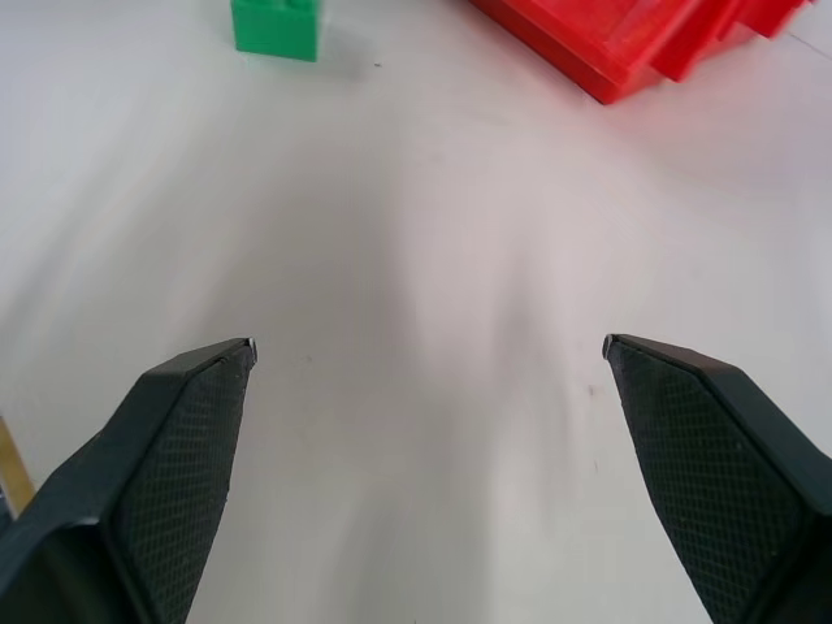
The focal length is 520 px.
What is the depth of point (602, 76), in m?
0.21
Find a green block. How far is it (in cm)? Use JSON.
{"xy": [276, 25], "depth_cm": 19.4}
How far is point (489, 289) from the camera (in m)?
0.16
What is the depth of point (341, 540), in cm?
11.8
